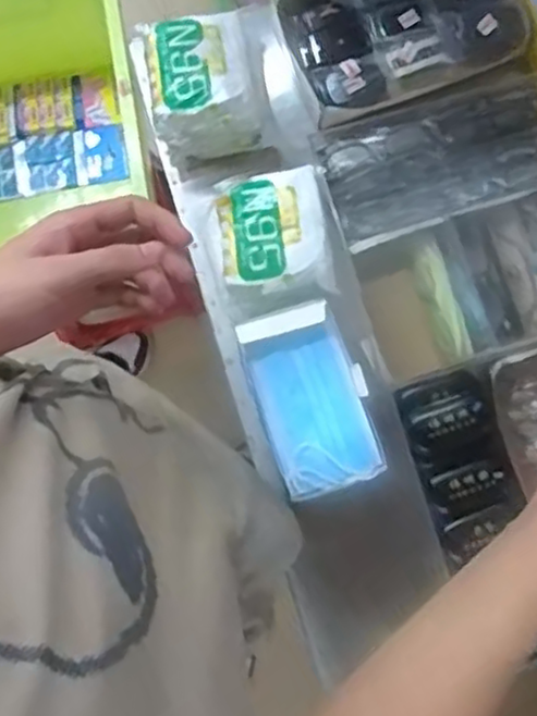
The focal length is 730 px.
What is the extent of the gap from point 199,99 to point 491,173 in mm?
327

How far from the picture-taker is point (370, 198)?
0.79m

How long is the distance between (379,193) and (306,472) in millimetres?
308

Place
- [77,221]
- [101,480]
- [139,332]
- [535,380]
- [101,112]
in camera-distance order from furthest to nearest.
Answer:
[139,332] > [101,112] > [535,380] > [77,221] > [101,480]

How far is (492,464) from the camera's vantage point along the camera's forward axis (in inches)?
28.85

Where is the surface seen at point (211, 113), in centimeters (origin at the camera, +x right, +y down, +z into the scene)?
(-6.0, -26.2, 76.2)

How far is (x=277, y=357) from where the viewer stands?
76.0 cm

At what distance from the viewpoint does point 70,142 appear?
1.24 metres

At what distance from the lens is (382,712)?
448 mm

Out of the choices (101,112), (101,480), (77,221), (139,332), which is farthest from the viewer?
(139,332)

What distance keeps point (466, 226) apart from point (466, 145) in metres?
0.09

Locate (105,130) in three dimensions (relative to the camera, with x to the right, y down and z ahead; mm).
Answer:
(-277, -391, 1236)

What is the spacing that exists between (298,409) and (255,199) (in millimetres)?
222

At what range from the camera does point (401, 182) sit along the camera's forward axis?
2.583ft

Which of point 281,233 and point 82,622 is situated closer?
point 82,622

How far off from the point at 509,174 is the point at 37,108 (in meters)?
0.80

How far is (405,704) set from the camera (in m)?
0.45

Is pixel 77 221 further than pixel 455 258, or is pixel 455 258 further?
pixel 455 258

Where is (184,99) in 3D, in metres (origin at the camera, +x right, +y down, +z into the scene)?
(-0.087, -0.271, 0.747)

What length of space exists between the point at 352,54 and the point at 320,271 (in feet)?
0.88

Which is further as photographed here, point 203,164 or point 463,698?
point 203,164

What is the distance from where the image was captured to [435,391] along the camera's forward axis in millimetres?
745

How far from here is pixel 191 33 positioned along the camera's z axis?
73.4 cm
